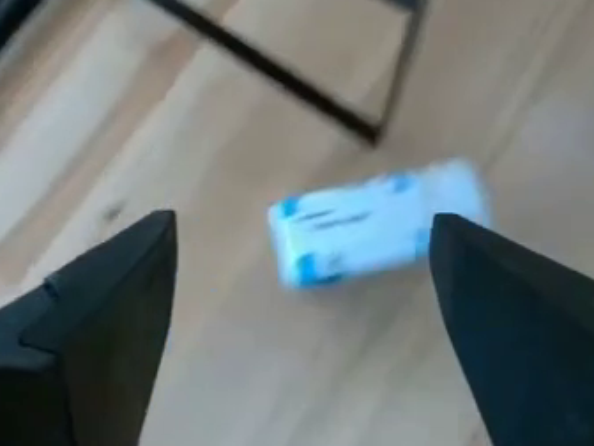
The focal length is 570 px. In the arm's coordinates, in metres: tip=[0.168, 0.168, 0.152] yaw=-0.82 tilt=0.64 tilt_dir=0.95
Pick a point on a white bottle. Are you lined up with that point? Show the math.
White bottle: pixel (349, 230)
Going straight down, the gripper lands at: (335, 272)
Offset right in the picture ≈ 0.006 m
Offset up in the picture ≈ 0.016 m
Picture right, in the arm's axes = (cos(yaw), sin(yaw)) = (cos(-0.82), sin(-0.82)) = (0.682, -0.731)
Picture up, in the arm's axes = (-sin(yaw), cos(yaw)) = (0.731, 0.682)
Move = offset right × picture right + offset up × picture up = 0.006 × (0.682, -0.731) + 0.016 × (0.731, 0.682) = (0.016, 0.007) m
New position = tip + move = (0.168, 0.168) + (0.016, 0.007) = (0.184, 0.175) m
Length of the move = √(0.016² + 0.007²) = 0.017 m
Lined up (within 0.02 m)? 0.017 < 0.02, so yes
